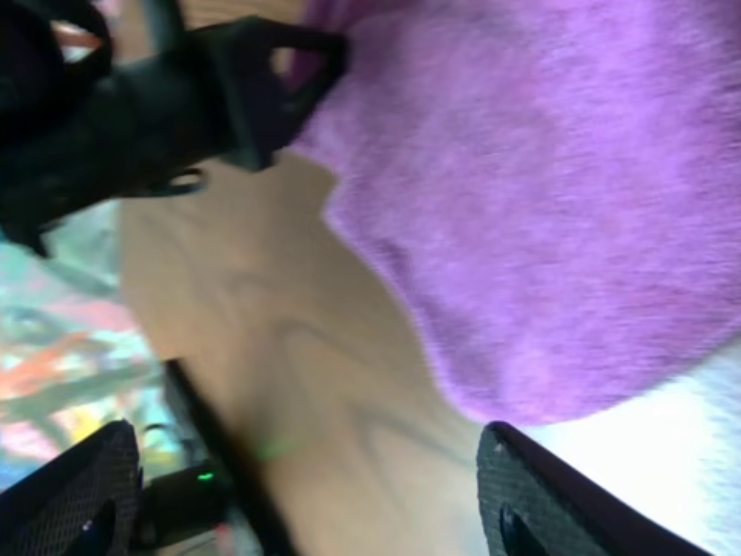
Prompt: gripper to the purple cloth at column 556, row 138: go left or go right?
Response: right

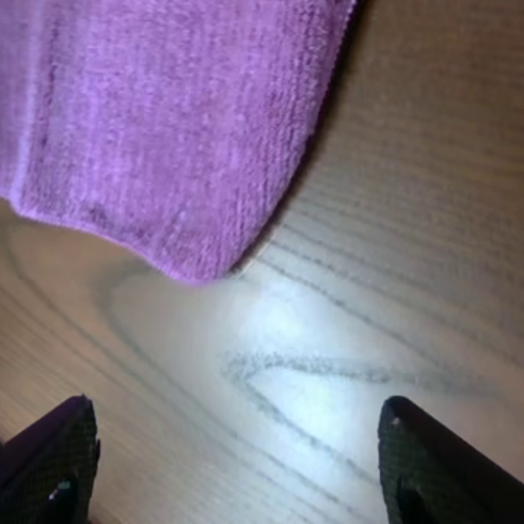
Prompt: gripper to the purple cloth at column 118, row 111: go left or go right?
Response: left

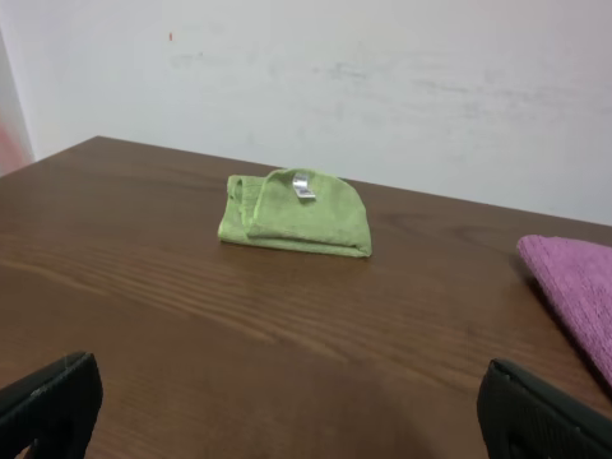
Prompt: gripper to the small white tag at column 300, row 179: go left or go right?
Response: right

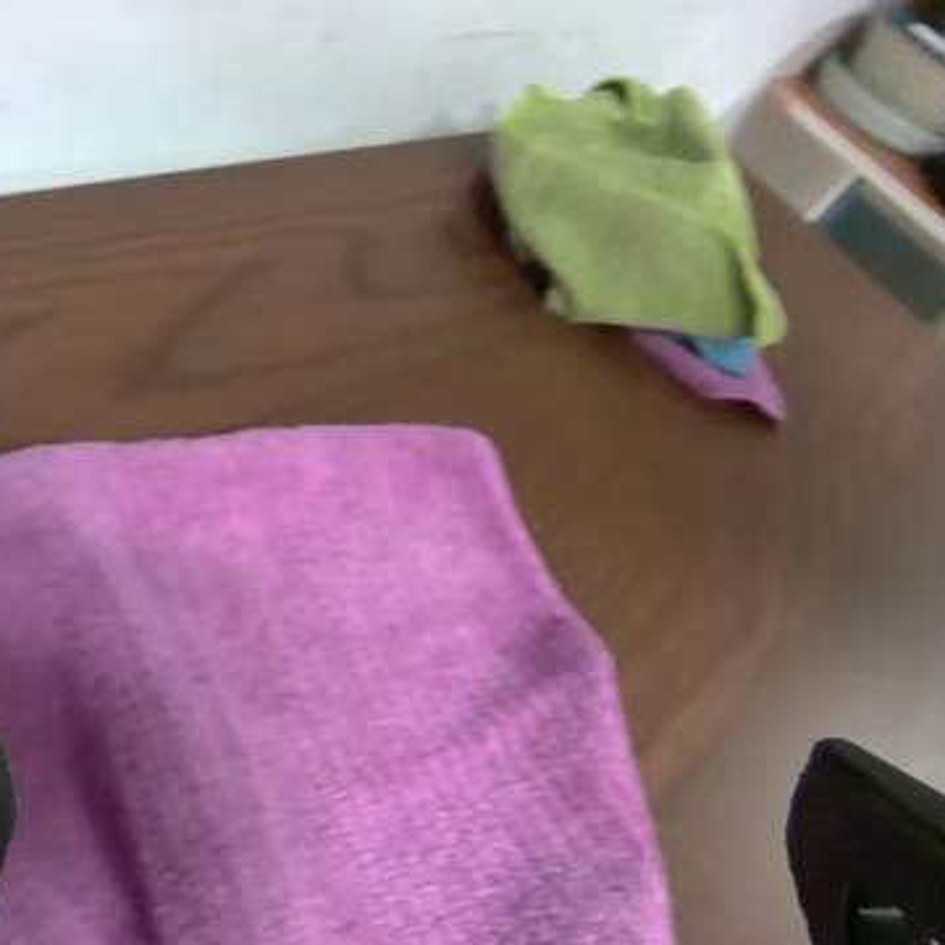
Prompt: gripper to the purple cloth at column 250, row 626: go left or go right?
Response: left

